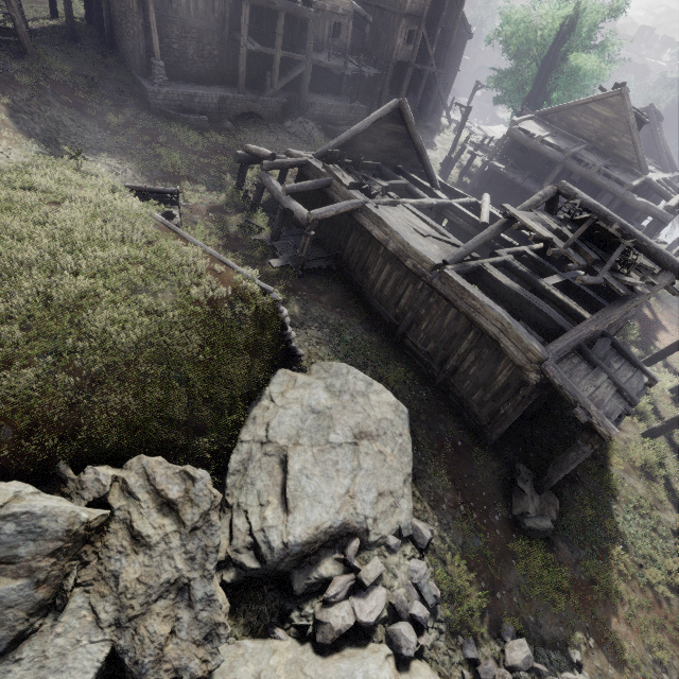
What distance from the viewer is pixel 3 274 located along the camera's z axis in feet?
22.4

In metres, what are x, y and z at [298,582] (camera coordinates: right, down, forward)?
(-0.88, 5.24, 7.31)

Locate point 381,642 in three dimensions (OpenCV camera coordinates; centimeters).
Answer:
(87, 632, 709)

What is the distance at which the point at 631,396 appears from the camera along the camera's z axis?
1016 cm

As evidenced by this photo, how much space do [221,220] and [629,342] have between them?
917 inches

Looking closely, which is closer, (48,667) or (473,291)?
(48,667)

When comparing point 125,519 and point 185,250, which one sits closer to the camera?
point 125,519

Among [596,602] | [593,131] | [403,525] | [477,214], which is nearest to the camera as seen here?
[403,525]

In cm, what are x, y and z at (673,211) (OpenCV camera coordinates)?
(2081, -797, 2117)

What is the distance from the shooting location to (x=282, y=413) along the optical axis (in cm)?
938

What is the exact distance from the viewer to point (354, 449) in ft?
29.8

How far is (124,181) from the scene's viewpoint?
51.6 ft

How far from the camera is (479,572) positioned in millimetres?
8984

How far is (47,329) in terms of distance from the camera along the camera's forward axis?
6.54 metres

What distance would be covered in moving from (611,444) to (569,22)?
34922 millimetres

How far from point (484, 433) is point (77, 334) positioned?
11.8 meters

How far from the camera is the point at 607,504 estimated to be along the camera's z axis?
11.6m

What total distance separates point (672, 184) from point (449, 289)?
971 inches

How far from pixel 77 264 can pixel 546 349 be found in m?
12.3

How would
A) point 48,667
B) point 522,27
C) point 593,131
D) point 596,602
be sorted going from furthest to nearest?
point 522,27 → point 593,131 → point 596,602 → point 48,667

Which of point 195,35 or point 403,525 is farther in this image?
point 195,35

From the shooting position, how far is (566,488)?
1157 centimetres

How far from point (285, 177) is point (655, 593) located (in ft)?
74.0
